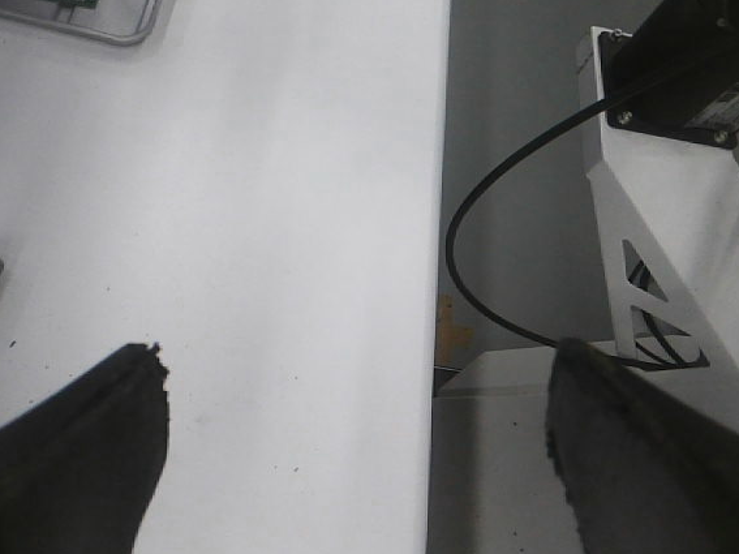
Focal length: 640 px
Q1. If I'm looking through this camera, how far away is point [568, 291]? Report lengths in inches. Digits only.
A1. 49.7

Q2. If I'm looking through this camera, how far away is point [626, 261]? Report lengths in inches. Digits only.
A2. 18.8

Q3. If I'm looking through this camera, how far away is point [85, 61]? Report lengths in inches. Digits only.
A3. 13.6

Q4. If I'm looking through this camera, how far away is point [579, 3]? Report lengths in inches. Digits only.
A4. 59.4

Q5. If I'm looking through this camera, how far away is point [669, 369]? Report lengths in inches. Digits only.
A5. 20.6

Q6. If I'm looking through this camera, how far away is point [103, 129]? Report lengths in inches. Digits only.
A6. 13.1

